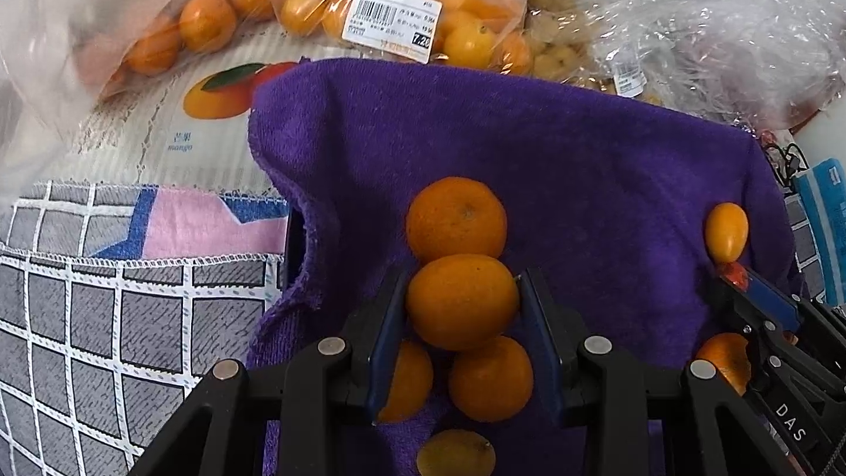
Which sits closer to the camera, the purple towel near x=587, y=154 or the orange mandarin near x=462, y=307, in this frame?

the orange mandarin

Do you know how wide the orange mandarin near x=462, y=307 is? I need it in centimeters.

around 3.5 centimeters

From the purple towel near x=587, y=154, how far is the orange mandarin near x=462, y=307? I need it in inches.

around 5.3 inches

